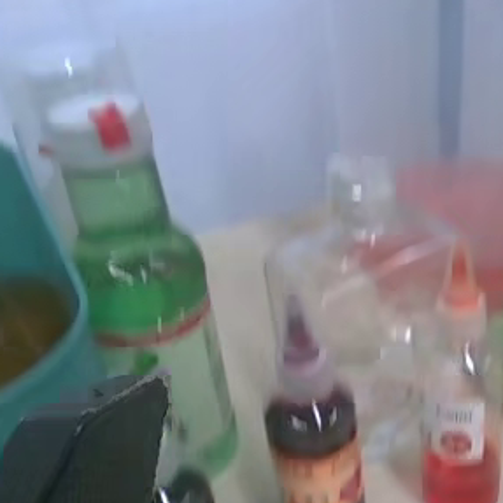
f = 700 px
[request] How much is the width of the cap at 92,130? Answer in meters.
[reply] 0.040
